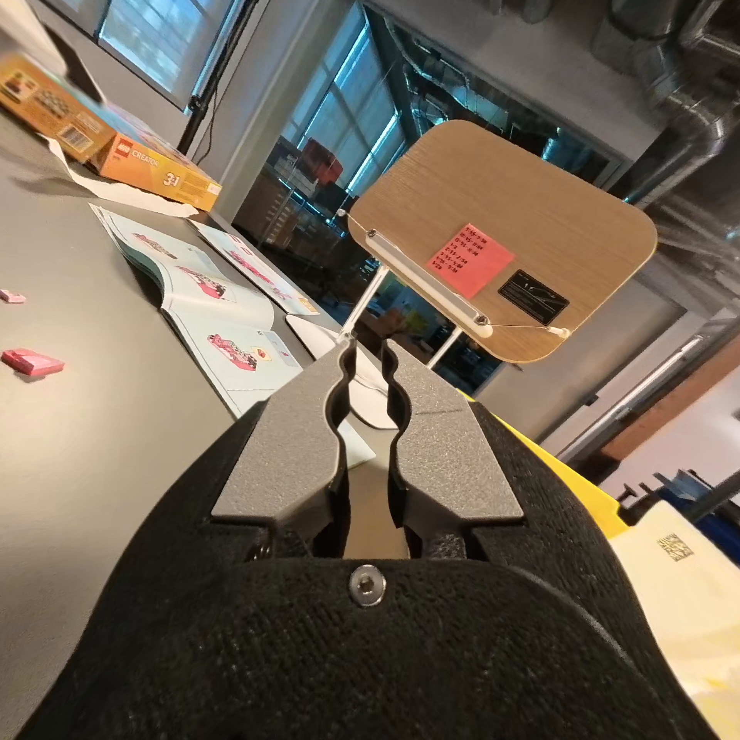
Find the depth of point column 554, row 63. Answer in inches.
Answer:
89.4 inches
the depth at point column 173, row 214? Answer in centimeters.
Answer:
48.5 centimeters
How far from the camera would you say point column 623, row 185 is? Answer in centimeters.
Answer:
268.6 centimeters
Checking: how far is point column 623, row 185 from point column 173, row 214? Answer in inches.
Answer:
141.5 inches
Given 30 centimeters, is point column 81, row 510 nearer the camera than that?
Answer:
yes
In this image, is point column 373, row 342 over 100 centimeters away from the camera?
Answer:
yes
